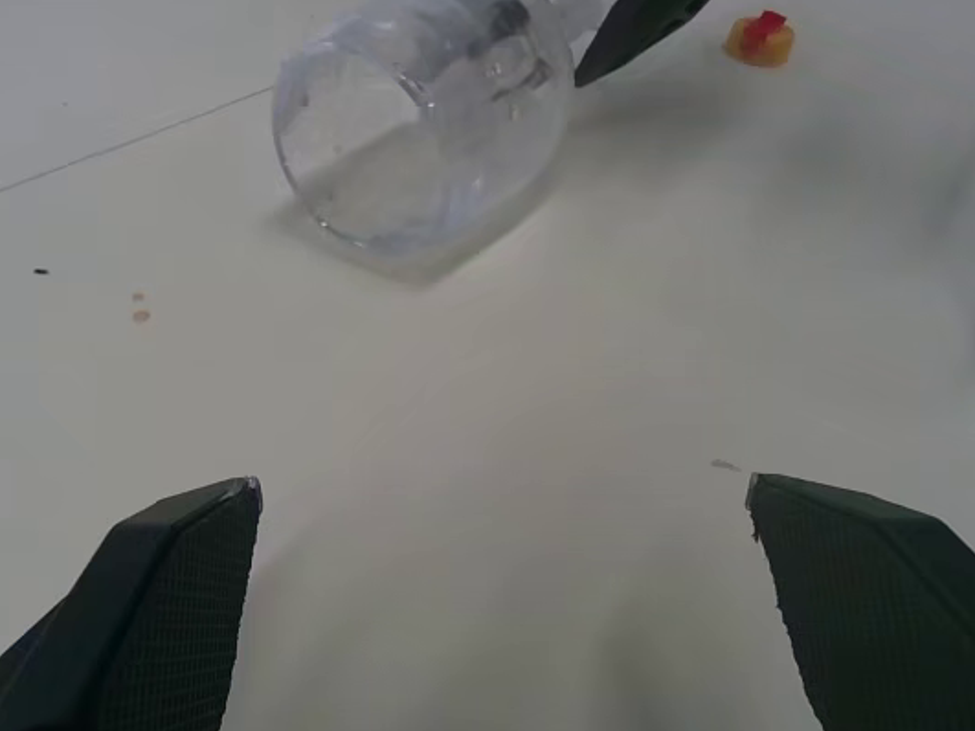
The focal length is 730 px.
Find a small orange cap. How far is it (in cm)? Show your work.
Pixel: (759, 37)
Edges: (732, 30), (792, 47)
Span in the image = sqrt((792 - 732)^2 + (47 - 30)^2) = 62 px
Real span: about 2.7 cm
Distance from the camera = focal length * real span / span in the image = 730 * 2.7 / 62 = 31.8 cm
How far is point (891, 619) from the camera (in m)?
0.072
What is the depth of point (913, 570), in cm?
7.0
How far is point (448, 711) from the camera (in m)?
0.126
